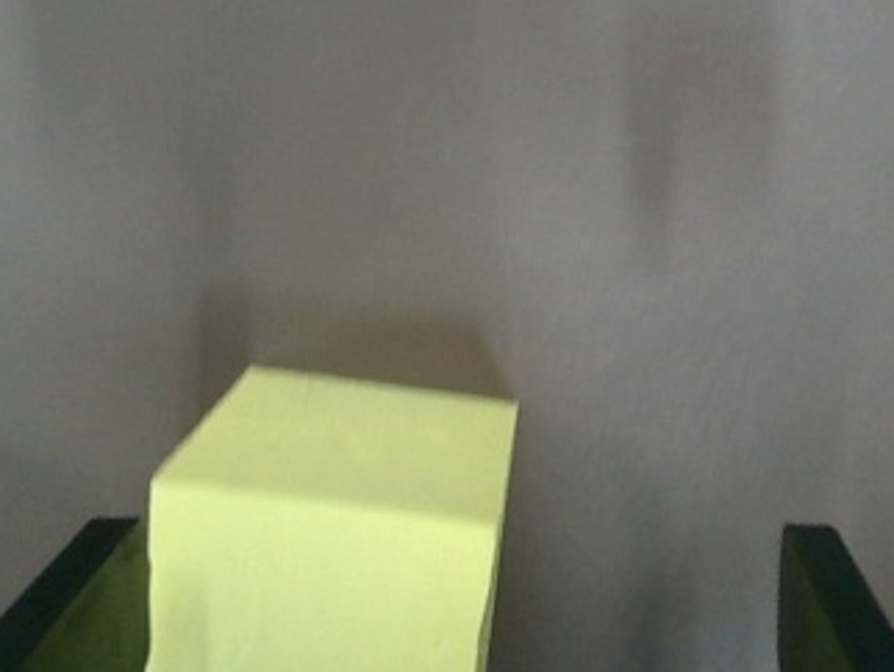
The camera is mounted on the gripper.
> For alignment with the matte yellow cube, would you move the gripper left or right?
left
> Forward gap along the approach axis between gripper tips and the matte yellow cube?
0.6in
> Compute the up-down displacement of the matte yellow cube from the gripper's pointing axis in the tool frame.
up: 0.2in
